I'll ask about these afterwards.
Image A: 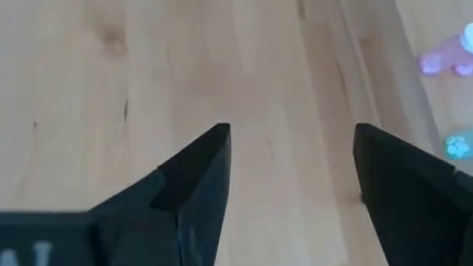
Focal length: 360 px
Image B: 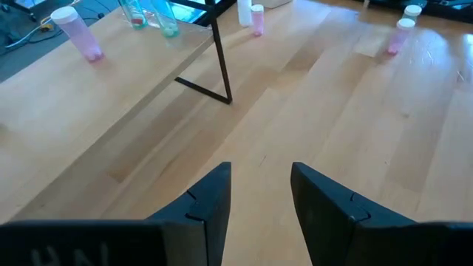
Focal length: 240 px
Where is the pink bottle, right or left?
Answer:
left
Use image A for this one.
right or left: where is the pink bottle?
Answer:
right
